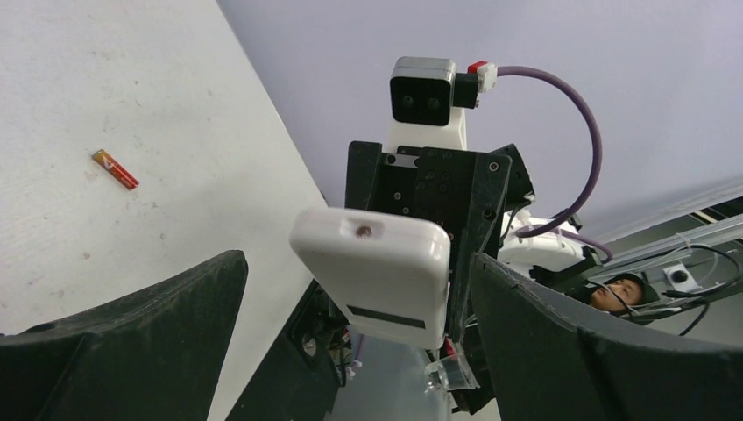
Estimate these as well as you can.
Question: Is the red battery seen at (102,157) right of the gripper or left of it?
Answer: left

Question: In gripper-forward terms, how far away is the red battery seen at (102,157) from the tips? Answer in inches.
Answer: 7

